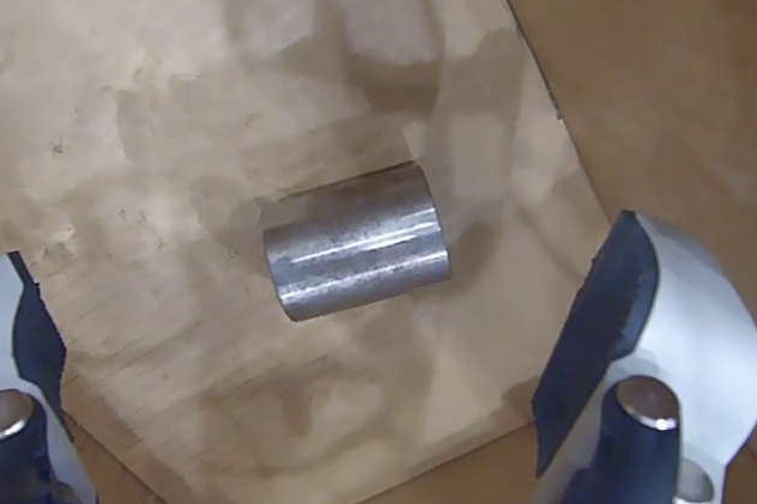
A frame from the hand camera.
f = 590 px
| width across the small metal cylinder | 2 in |
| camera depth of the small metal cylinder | 7 in |
